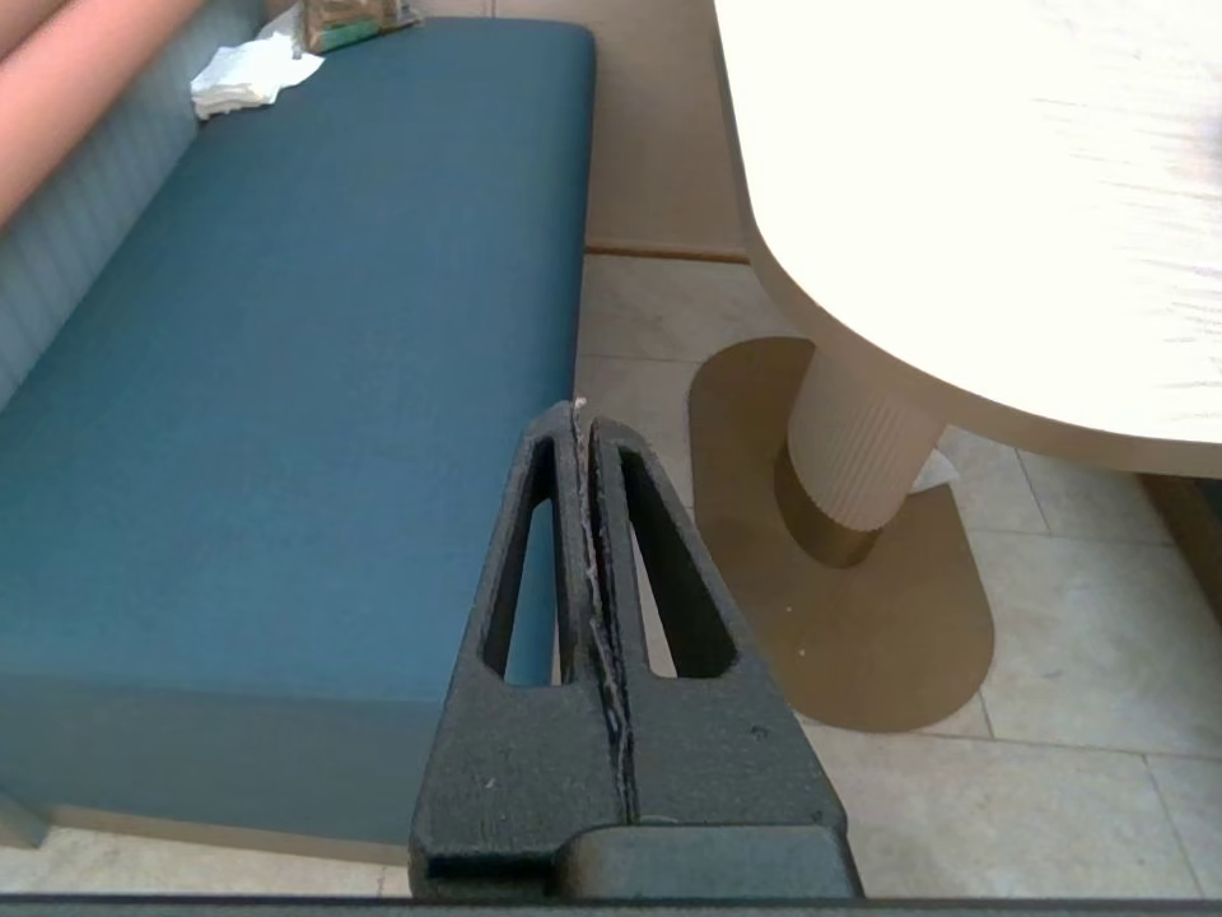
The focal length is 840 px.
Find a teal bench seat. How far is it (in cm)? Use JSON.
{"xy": [157, 625], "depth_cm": 57.7}
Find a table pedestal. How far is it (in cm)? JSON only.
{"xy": [840, 552], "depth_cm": 116.1}
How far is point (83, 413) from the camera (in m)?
0.720
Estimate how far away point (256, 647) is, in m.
0.567
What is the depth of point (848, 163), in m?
0.466
